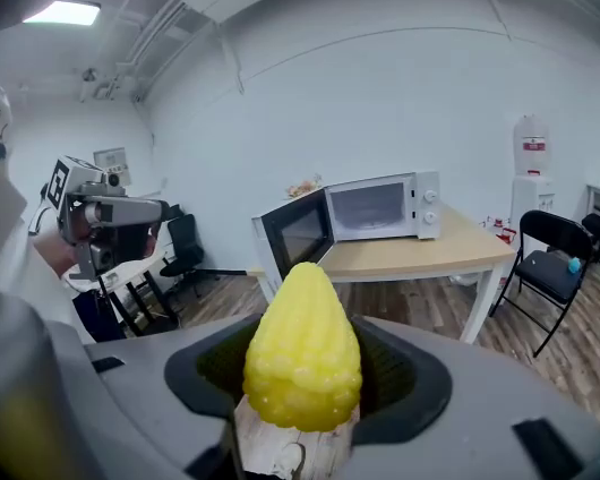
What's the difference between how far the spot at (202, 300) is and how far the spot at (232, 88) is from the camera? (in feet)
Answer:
Around 2.0 feet deeper.
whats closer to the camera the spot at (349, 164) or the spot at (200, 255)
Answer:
The spot at (349, 164) is closer.
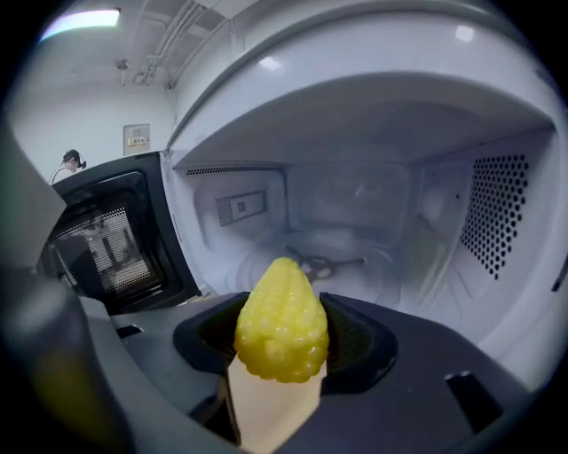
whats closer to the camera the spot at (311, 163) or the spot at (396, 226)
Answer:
The spot at (396, 226) is closer.
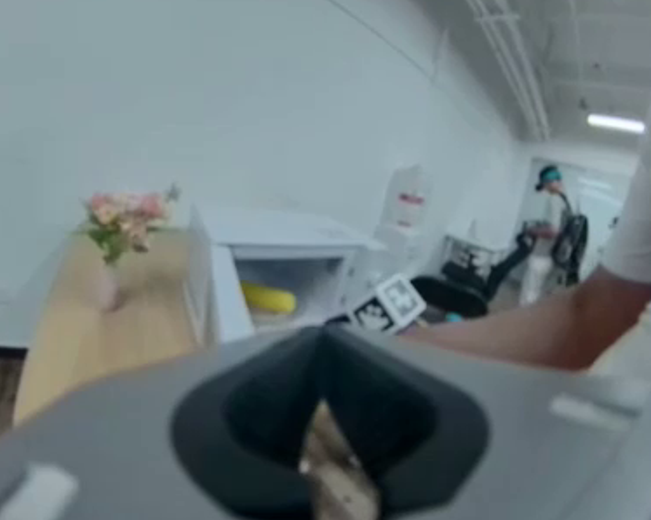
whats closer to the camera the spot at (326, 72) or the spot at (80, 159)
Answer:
The spot at (80, 159) is closer.
